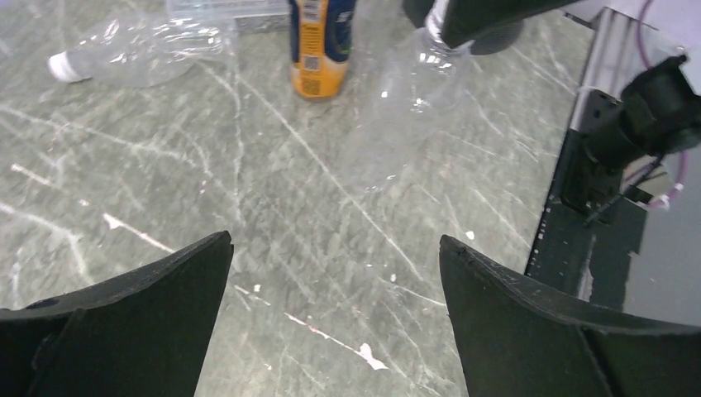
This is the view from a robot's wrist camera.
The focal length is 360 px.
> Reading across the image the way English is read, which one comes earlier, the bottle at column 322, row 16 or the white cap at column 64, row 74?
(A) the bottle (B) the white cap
B
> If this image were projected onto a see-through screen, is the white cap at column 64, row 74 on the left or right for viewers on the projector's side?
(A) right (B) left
B
